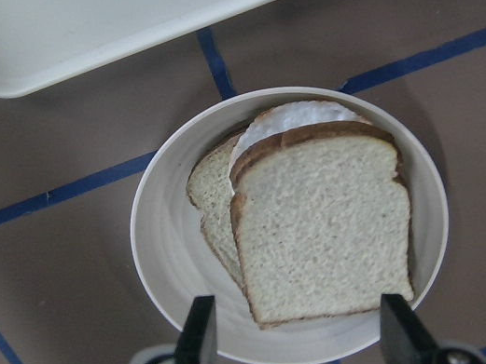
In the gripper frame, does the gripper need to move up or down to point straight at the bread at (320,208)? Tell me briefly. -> You'd move up.
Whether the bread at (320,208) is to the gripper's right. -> yes
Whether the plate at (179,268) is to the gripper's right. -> no
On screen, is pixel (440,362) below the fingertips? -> Yes.
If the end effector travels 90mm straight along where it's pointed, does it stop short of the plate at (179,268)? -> yes
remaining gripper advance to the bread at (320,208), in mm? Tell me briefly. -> 86mm or so.
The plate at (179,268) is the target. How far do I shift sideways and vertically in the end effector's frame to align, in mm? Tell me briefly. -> Move 71mm left and 31mm down.
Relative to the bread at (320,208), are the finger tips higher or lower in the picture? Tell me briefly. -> In the picture, the finger tips appear lower than the bread at (320,208).
